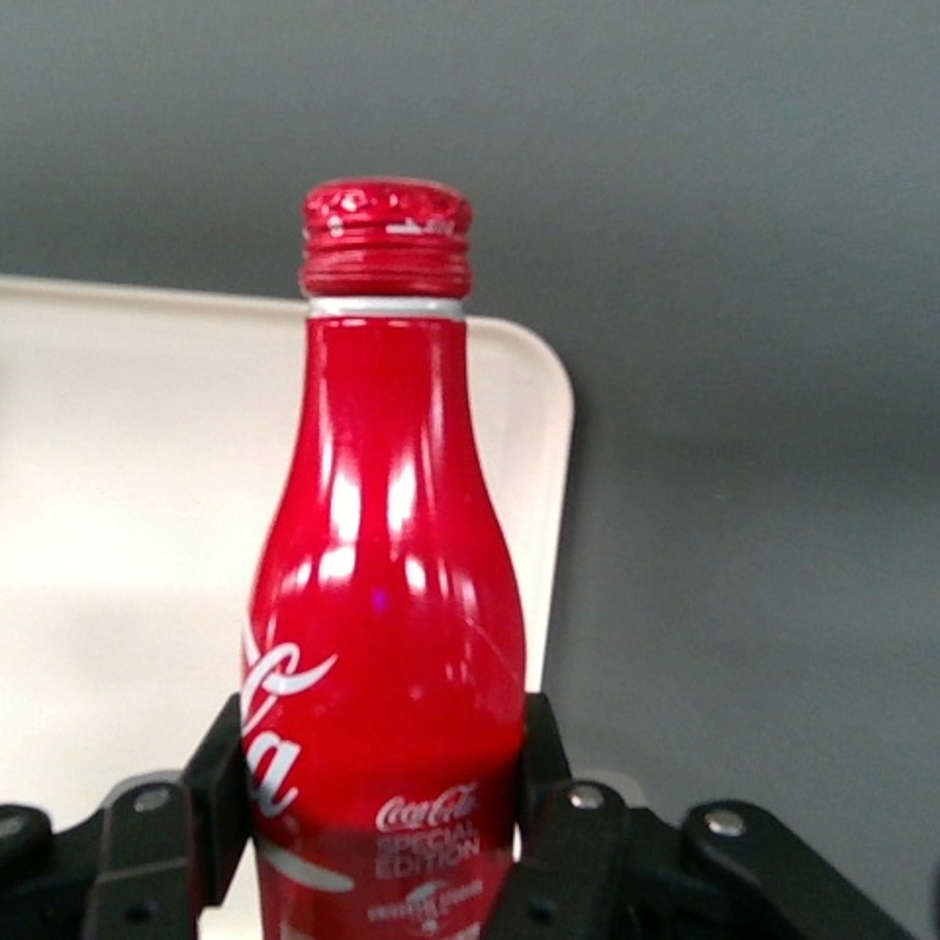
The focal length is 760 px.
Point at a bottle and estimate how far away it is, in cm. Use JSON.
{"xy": [384, 645], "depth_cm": 11.0}
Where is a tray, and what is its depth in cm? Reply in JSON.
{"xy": [75, 445], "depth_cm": 31.3}
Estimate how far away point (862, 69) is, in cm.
28.5
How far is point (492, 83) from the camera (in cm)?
30.3
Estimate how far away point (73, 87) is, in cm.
32.7
